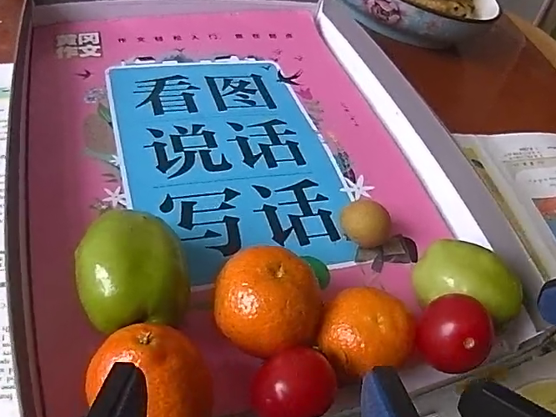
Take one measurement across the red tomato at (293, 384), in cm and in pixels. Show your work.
True span ≈ 2.9 cm
Endpoints: (251, 395), (334, 375)
Span in pixels = sqrt((334 - 251)^2 + (395 - 375)^2) = 85 px
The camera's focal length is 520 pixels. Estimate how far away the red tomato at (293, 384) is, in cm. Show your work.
Depth = focal length * true span / span in pixels = 520 * 2.9 / 85 = 17.7 cm
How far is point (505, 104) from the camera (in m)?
0.41
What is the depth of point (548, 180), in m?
0.34
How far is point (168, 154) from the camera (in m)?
0.26
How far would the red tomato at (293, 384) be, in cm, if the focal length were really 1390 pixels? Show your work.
Depth = focal length * true span / span in pixels = 1390 * 2.9 / 85 = 47.4 cm
